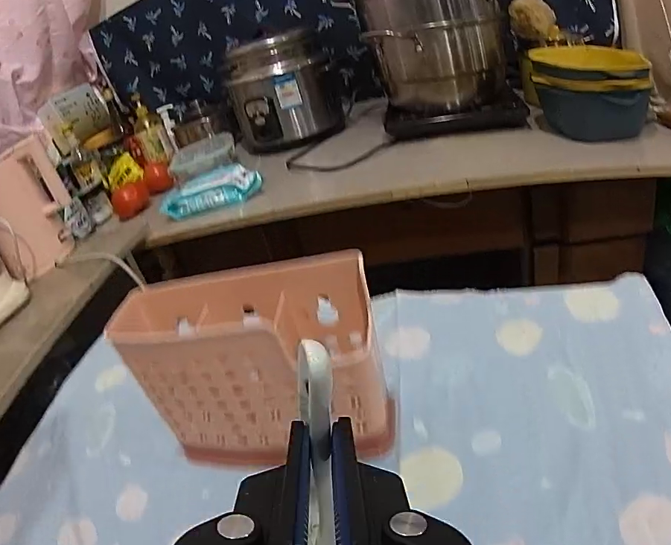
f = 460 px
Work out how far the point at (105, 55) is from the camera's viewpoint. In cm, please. 119.7
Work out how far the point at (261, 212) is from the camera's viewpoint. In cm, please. 74.8
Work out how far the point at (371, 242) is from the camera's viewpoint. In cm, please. 85.9
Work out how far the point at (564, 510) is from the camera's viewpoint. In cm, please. 25.3
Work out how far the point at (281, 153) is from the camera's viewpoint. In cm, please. 100.3
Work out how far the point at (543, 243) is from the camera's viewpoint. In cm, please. 83.9
